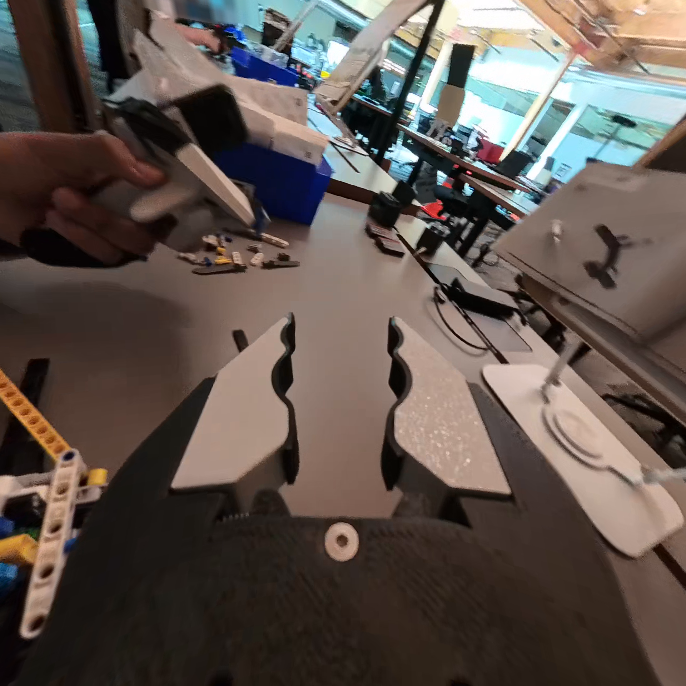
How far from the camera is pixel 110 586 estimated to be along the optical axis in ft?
0.156

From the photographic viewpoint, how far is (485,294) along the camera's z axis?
546mm

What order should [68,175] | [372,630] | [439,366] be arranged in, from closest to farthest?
[372,630] → [439,366] → [68,175]

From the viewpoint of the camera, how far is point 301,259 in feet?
1.445

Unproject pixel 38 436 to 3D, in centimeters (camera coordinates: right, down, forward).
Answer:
(-16.7, 5.1, 15.7)

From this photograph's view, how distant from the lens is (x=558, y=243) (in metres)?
0.298

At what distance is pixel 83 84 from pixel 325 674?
6.756 ft

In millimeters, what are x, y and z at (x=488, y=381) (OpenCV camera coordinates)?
(193, 50, 380)

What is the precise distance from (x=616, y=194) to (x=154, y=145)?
0.396m

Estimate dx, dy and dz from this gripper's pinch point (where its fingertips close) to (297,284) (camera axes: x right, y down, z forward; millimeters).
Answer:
(-61, -65, 238)

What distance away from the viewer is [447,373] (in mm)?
95

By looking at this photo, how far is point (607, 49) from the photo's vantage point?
4.887 meters

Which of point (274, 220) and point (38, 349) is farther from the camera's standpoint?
point (274, 220)

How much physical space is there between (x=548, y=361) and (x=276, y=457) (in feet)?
1.827

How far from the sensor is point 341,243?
0.535 m

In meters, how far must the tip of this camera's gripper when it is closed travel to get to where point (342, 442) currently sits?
0.137

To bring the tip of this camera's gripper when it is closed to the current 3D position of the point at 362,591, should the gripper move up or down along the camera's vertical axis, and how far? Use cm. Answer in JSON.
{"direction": "down", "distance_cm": 5.3}

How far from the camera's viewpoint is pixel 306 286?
1.293 ft

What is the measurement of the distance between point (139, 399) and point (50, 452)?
6.1 centimetres

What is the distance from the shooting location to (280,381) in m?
0.098

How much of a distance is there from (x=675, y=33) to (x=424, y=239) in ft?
23.314

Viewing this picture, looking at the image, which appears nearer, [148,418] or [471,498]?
[471,498]

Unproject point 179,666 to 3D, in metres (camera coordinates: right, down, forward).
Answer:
(-0.021, 0.042, 0.038)

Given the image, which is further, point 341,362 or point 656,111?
point 656,111

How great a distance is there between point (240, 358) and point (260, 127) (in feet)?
1.451

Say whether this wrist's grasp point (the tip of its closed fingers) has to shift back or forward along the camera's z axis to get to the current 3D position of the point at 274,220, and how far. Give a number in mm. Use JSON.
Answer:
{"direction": "forward", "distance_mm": 351}

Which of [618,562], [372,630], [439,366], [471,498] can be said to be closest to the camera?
[372,630]
